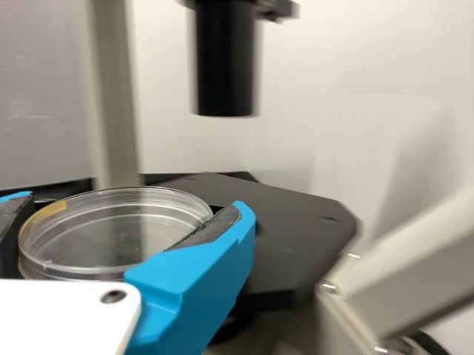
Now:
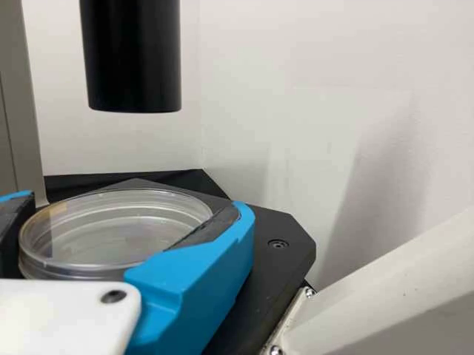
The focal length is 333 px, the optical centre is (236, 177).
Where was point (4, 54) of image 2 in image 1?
[107, 81]
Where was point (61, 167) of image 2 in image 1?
hidden
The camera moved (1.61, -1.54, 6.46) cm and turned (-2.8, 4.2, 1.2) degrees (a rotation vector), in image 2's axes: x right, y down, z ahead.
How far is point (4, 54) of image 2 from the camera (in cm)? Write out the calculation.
In image 1: (107, 81)
Lens distortion: small
With the camera's turn undone = (107, 81) rotated by (2.8, -4.2, -1.2) degrees = (73, 63)
Parallax in x = 73 - 4 = 69 px
Pixels from centre = 73 - 236 = -163 px
Depth = (focal length × move right - pixels from centre × move ahead) / parallax = (333 × 1.61 - (-163) × 6.46) / 69 = (536.13 - (-1052.98)) / 69 = 1589.11 / 69 = 23.0 cm
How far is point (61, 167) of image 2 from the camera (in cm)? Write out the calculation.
In image 1: hidden, so can't triangulate
Depth by eye ≈ 70.6 cm
